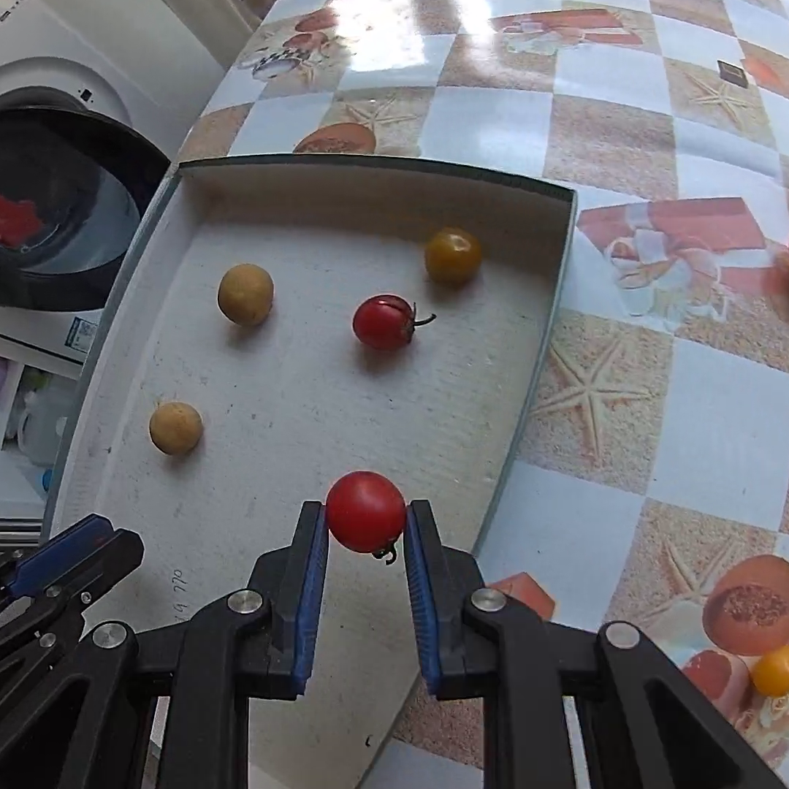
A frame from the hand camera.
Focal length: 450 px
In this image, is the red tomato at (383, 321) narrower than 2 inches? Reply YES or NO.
YES
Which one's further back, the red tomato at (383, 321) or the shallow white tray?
It would be the shallow white tray.
